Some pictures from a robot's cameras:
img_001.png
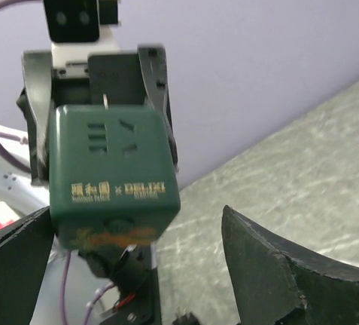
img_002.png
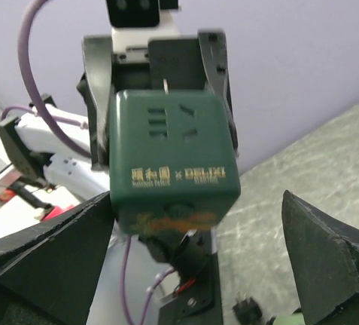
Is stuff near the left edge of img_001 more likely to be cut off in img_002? no
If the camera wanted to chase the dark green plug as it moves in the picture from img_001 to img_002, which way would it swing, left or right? right
